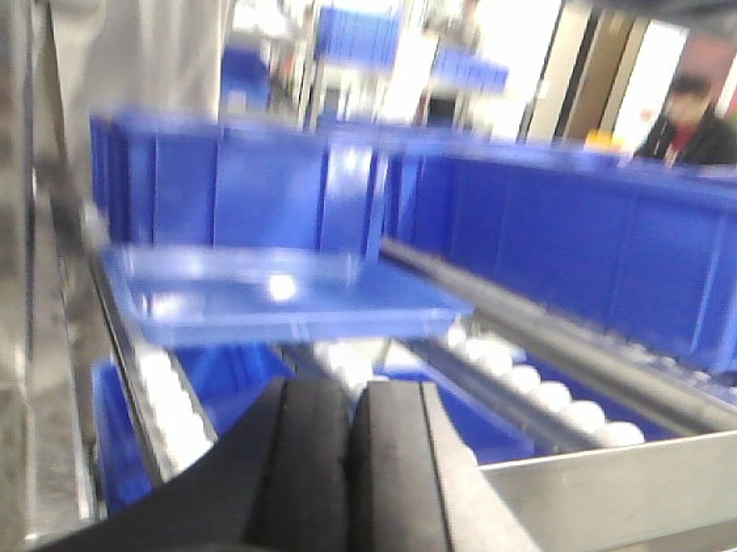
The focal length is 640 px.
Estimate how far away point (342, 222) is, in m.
0.813
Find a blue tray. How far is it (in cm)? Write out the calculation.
Position in the image: (190, 295)
Opposite edges: (116, 295), (463, 302)
Span in pixels = sqrt((463 - 116)**2 + (302 - 295)**2) = 347 px
Actual span ~ 33.3 cm
Depth = focal length * actual span / span in pixels = 640 * 33.3 / 347 = 61.4 cm
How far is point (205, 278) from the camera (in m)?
0.710
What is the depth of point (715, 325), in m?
0.609
